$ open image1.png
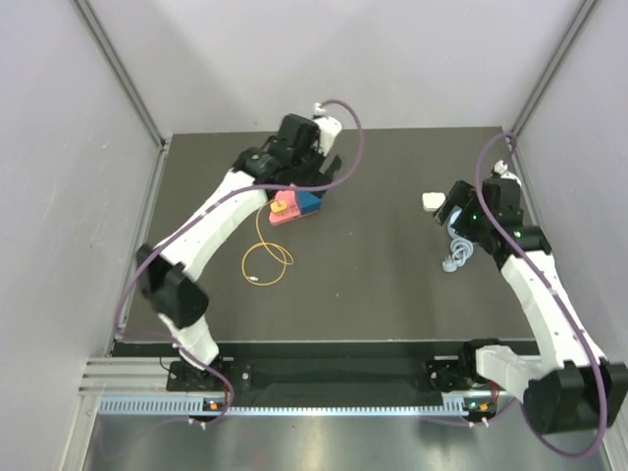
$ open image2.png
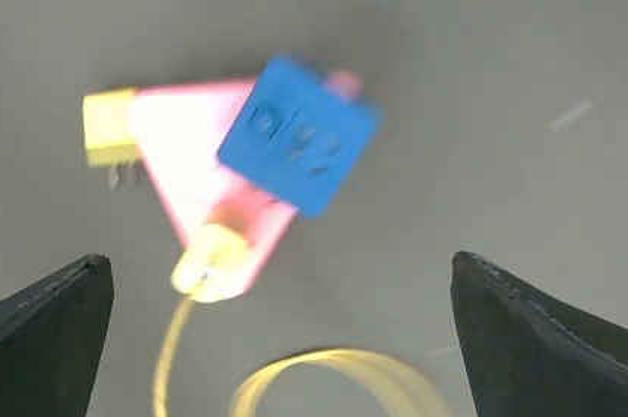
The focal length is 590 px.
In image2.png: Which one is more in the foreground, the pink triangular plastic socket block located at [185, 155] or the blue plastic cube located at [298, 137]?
The blue plastic cube, by the look of it.
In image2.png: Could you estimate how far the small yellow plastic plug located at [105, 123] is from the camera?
Looks like 15.2 inches.
